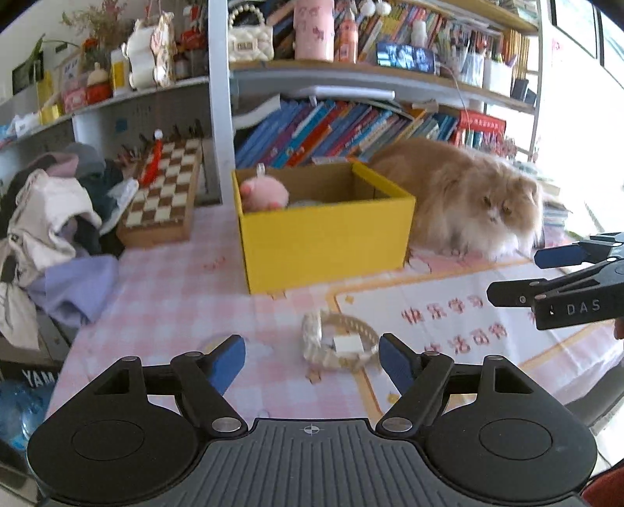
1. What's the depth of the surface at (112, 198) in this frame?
48.6 centimeters.
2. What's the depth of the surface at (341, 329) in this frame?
31.1 centimeters.
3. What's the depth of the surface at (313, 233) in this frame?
35.5 centimeters.
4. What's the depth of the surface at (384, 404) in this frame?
25.3 centimeters.
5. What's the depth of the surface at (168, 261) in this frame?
45.0 centimeters.
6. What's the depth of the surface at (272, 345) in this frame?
31.5 centimeters.
